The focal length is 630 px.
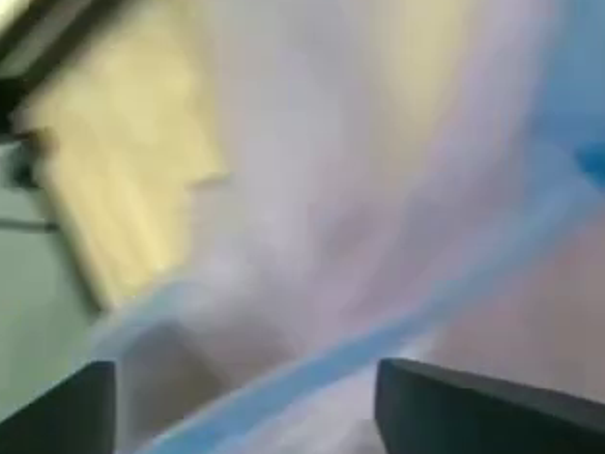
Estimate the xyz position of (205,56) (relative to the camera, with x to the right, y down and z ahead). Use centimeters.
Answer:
(-7.7, -13.2, 49.1)

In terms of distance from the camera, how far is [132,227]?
0.492m

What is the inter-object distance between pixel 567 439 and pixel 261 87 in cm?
41.5

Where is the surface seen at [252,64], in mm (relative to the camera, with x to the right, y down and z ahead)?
(-39, -119, 471)

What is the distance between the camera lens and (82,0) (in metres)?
0.525

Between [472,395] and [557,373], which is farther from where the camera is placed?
[557,373]

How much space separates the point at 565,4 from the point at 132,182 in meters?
0.315

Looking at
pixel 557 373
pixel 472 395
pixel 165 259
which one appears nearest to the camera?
pixel 472 395

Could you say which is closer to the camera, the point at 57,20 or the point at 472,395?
the point at 472,395

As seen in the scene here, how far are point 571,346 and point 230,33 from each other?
314mm

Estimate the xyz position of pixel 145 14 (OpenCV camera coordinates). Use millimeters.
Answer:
(-132, -177, 520)

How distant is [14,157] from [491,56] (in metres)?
0.398

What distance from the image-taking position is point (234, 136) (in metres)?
0.467

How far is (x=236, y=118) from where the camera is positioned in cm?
46.9

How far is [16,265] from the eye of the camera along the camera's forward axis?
1520 mm

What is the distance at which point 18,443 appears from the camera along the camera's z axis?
6.8 cm

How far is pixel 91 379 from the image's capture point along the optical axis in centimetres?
9.1

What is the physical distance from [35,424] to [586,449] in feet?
0.205

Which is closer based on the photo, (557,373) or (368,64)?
(557,373)

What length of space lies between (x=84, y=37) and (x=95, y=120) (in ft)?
0.257

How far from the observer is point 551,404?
3.04 inches

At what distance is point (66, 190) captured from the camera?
0.523 metres

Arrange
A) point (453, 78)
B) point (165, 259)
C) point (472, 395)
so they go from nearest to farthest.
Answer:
point (472, 395), point (453, 78), point (165, 259)
